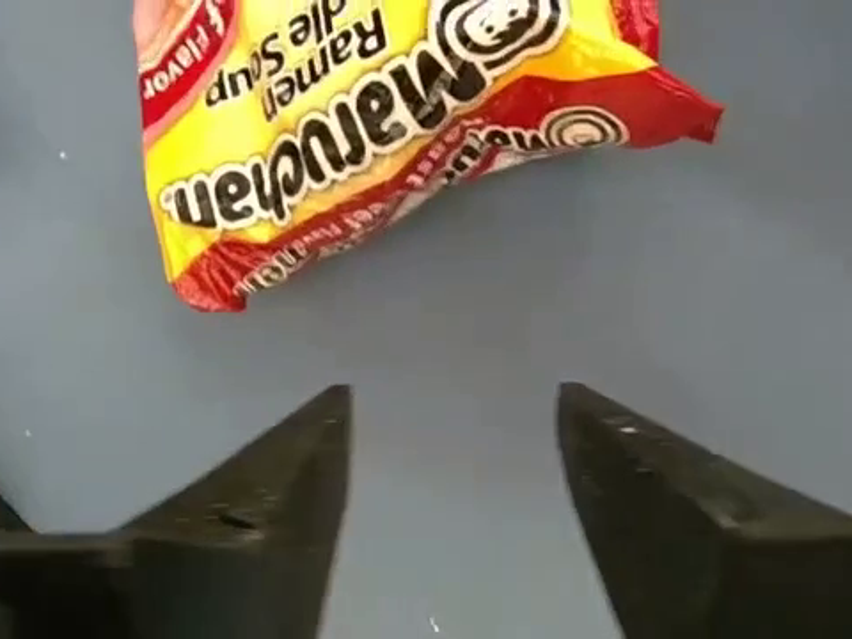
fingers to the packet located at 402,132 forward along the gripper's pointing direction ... 1.7 cm
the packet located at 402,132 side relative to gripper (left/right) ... Left
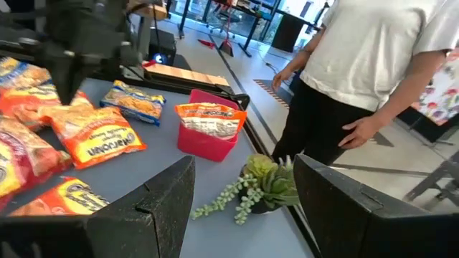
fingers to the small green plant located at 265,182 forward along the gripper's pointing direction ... 24.1 cm
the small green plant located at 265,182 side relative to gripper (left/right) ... Right
